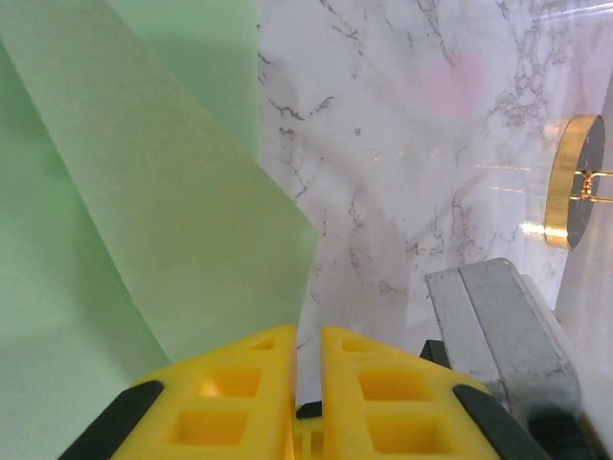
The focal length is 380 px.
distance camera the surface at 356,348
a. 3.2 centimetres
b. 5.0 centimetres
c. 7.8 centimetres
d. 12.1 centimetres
c
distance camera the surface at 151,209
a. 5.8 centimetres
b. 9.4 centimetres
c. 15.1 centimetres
b
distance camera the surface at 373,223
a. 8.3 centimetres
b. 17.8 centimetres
b
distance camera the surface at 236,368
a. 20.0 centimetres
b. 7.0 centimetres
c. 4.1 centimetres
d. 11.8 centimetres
b
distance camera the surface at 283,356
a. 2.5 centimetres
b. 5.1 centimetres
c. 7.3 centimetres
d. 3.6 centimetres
c
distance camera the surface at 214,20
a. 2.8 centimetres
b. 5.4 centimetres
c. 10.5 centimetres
c
